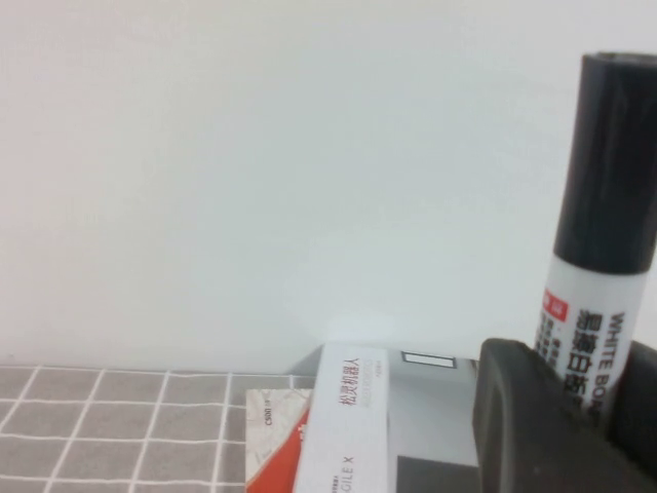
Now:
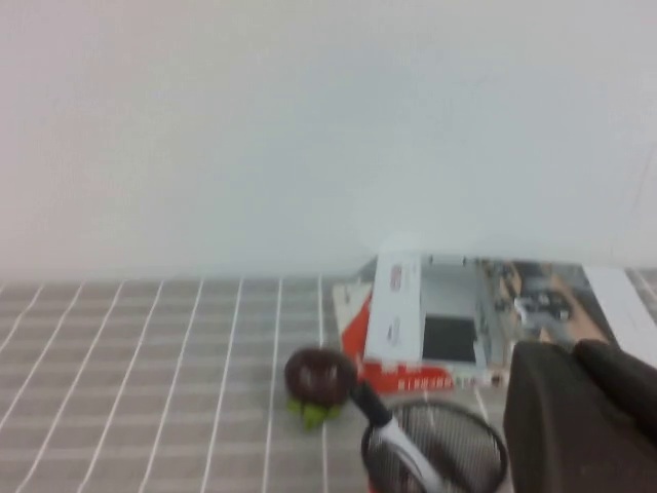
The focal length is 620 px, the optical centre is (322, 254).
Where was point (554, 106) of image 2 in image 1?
hidden
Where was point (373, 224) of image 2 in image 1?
[318, 294]
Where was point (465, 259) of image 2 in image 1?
[455, 357]
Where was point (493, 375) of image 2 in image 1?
out of view
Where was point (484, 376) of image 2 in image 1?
out of view
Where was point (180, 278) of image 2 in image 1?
[3, 363]
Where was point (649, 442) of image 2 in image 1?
on the gripper
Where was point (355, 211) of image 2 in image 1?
[292, 272]
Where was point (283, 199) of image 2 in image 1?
[178, 245]
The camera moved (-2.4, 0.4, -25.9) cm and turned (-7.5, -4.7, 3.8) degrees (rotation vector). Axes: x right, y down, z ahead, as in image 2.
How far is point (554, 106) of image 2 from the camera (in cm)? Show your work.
Match in image 1: hidden, so can't triangulate
Depth ≈ 63.9 cm
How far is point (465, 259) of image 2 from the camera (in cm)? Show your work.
Match in image 1: (455, 357)
Lens distortion: small
With the camera's turn undone = (455, 357) rotated by (7.5, 4.7, -3.8) degrees = (511, 265)
Shift in x = 511 - 465 = 46 px
Pixels from centre = 511 - 322 = 189 px
Depth = (focal length × move right - pixels from centre × move ahead) / shift = (620 × (-2.4) - 189 × (-25.9)) / 46 = (-1488 - (-4895.1)) / 46 = 3407.1 / 46 = 74.1 cm
